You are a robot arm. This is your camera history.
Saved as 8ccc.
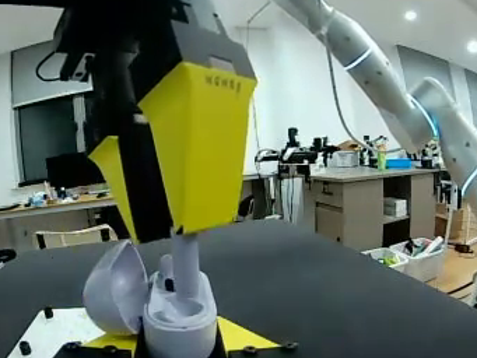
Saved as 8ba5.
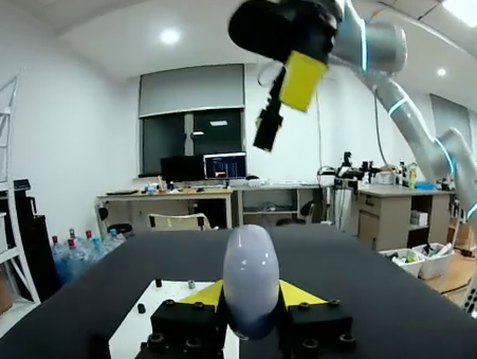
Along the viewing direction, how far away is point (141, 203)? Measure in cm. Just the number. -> 268
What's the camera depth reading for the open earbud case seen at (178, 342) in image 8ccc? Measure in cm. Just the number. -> 8
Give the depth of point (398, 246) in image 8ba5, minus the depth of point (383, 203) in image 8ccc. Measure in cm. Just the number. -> -51
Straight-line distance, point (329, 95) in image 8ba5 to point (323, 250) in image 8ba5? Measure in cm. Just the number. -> 279
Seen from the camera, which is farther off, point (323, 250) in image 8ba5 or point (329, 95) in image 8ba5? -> point (329, 95) in image 8ba5
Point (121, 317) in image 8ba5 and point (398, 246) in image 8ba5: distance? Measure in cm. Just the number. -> 204
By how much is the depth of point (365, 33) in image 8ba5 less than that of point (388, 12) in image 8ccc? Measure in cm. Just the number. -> 234
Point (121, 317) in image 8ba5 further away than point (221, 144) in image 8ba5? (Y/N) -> N.
